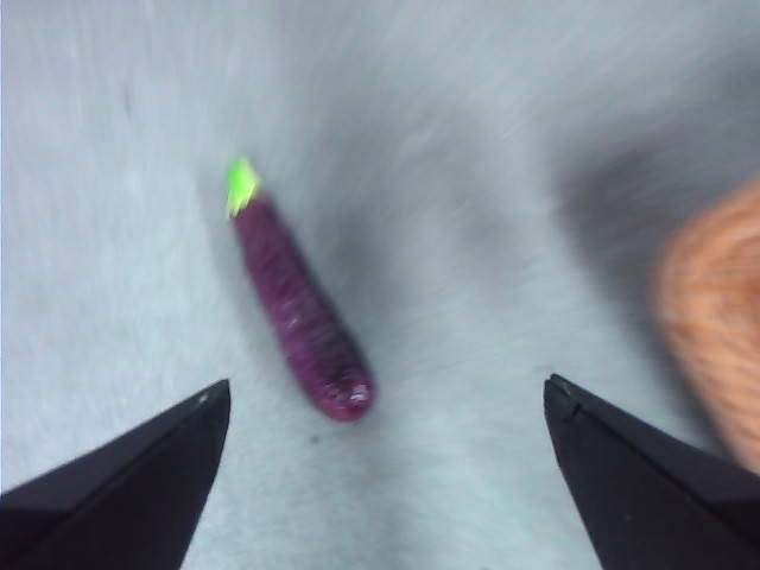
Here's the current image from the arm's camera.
(1) my fingertips and the small purple eggplant: how far apart?
Solution: 18.0 centimetres
